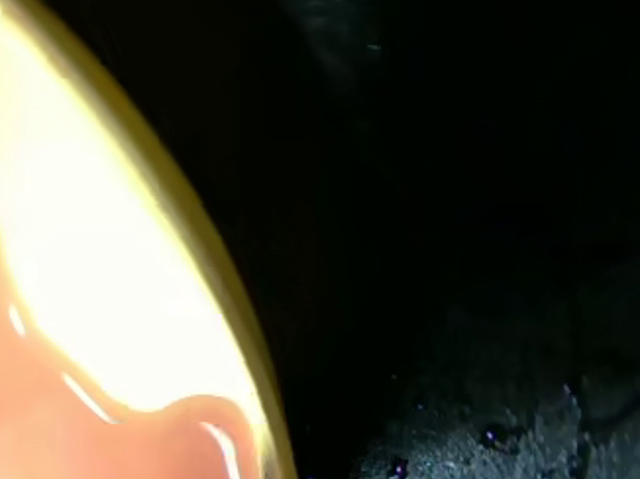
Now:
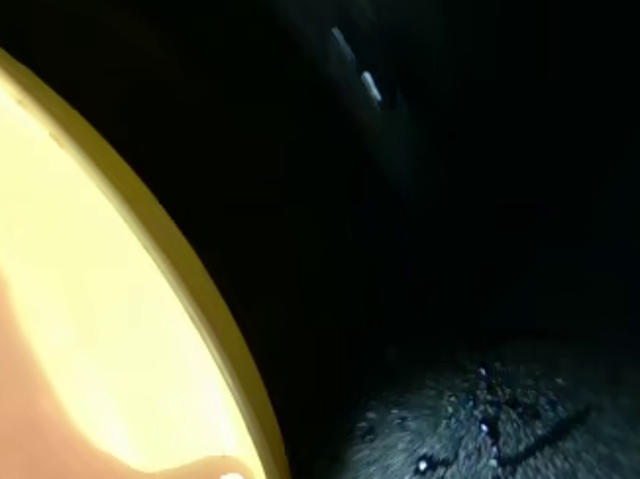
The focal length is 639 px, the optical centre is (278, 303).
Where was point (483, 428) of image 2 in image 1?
moved
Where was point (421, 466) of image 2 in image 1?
moved
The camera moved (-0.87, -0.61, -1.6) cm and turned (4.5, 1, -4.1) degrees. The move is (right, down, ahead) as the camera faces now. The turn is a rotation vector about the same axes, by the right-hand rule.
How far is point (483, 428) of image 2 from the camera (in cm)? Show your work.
Match in image 1: it moved, so can't triangulate
Depth: about 10.0 cm
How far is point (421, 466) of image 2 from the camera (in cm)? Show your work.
Match in image 1: it moved, so can't triangulate
Depth: about 10.5 cm
